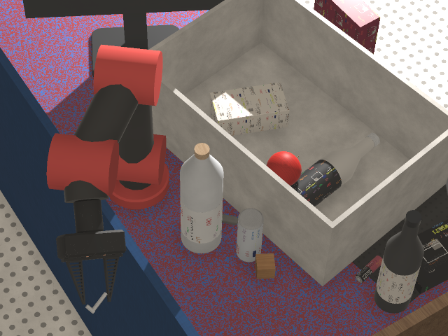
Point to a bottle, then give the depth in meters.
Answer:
(201, 201), 2.330 meters

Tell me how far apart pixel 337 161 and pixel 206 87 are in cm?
40.7

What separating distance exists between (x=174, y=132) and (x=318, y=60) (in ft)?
1.295

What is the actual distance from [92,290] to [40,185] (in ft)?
0.945

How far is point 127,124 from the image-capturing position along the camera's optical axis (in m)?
2.269

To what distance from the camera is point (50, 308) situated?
10.310 feet

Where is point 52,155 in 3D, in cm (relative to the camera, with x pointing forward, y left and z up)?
(218.5, 32.5, 2.3)

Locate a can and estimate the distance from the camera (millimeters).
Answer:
(249, 234), 2386 millimeters

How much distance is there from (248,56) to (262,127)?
236mm

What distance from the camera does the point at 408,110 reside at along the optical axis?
2.543m

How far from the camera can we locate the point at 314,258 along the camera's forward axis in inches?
94.36

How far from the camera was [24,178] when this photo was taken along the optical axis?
9.745ft

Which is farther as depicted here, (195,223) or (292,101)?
(292,101)

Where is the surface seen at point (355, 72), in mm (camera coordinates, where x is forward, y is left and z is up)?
(2615, -299, 216)

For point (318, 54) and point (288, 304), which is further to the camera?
point (318, 54)

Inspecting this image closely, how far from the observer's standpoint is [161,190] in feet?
8.343

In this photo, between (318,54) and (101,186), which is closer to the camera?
(101,186)

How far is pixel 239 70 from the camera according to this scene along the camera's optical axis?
279.8cm

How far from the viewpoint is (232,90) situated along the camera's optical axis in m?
2.676
